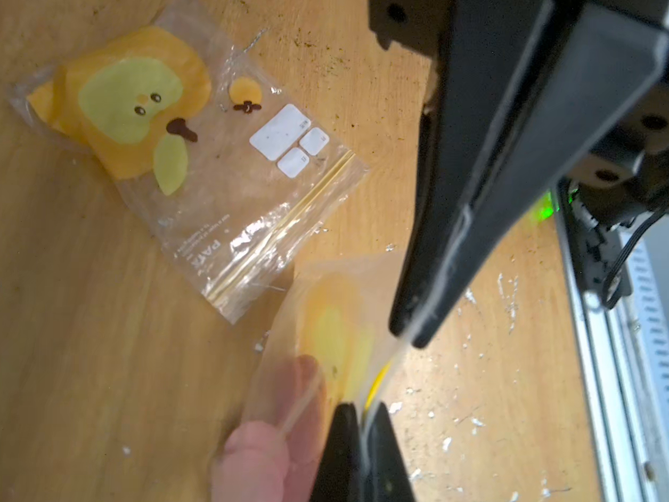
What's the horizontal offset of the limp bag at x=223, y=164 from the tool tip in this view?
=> Left: 109 mm.
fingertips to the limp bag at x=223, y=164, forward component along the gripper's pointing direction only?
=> Around 221 mm.
